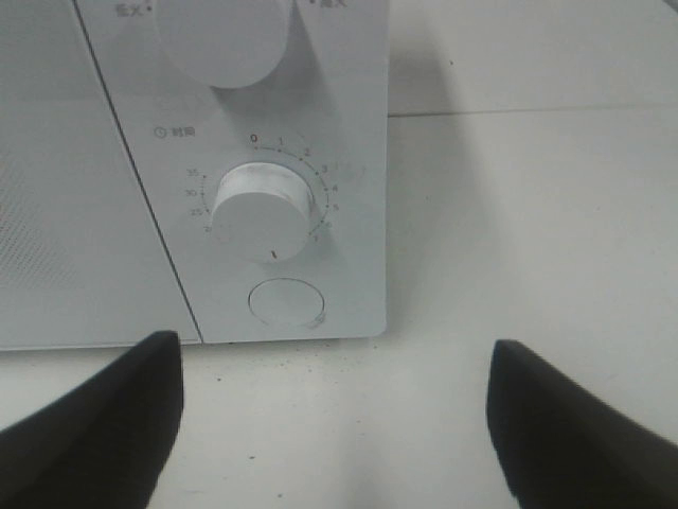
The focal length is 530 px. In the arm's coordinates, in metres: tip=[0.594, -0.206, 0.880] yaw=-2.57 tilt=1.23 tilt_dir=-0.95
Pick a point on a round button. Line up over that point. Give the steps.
Round button: pixel (284, 302)
Where the gripper would land: below the image
Error right in the image ≈ -0.033 m
Error up in the image ≈ 0.095 m
Image right, in the arm's axes = (cos(yaw), sin(yaw)) = (cos(-2.57), sin(-2.57)) = (-0.841, -0.541)
Image up, in the arm's axes = (-sin(yaw), cos(yaw)) = (0.541, -0.841)
Move = error right · image right + error up · image up = -0.033 · (-0.841, -0.541) + 0.095 · (0.541, -0.841) = (0.079, -0.062) m
Goal = tip + move = (0.594, -0.206) + (0.079, -0.062) = (0.673, -0.268) m
Length of the move = √(0.079² + (-0.062)²) = 0.100 m
Lined up already (within 0.02 m)? 0.100 ≥ 0.02, so no
